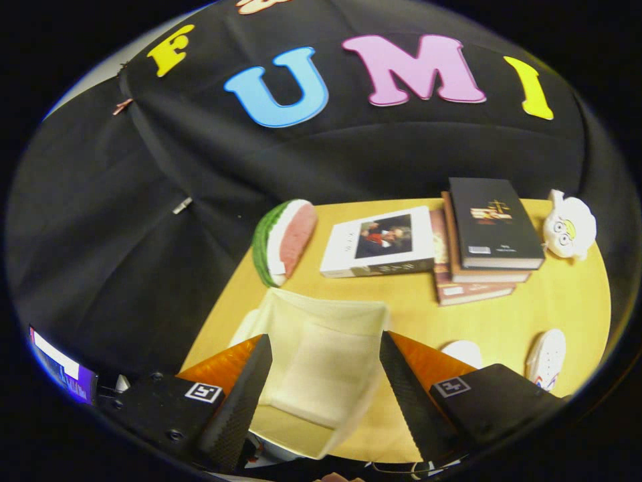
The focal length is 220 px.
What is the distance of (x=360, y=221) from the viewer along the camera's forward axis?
58.5 centimetres

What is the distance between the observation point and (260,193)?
2.990 ft

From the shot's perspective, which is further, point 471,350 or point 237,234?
point 237,234

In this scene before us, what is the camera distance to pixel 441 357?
9.0 cm

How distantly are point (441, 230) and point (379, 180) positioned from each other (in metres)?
0.36

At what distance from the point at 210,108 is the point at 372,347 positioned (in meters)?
1.02

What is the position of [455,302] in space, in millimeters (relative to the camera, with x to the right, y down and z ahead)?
(263, 136, 354)

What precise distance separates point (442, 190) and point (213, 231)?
105.0 cm

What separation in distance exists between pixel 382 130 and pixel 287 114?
0.32m

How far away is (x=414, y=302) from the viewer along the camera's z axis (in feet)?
1.33

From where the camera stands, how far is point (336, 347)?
385mm

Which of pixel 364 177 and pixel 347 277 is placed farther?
pixel 364 177

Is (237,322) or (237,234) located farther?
(237,234)

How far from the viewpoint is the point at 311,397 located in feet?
1.03

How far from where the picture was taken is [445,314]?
357 millimetres

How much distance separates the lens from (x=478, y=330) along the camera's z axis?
299 millimetres

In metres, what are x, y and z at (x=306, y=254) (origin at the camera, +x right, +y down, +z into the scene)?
(-0.042, 0.045, 0.630)
